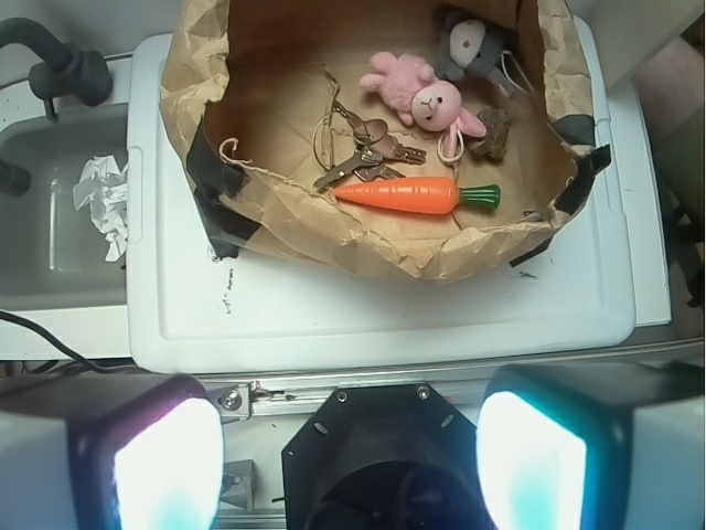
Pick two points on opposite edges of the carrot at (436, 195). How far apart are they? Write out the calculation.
Real size ≈ 12.8 cm
Edges: (334, 195), (499, 195)
Size in pixels = 499 - 334 = 165 px
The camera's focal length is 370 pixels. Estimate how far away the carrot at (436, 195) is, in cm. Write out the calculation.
Distance = focal length · real size / size in pixels = 370 · 12.8 / 165 = 28.7 cm
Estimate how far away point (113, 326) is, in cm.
29.9
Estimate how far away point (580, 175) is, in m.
0.17
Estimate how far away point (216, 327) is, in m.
0.29
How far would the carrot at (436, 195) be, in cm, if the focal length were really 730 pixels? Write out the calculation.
Distance = focal length · real size / size in pixels = 730 · 12.8 / 165 = 56.6 cm
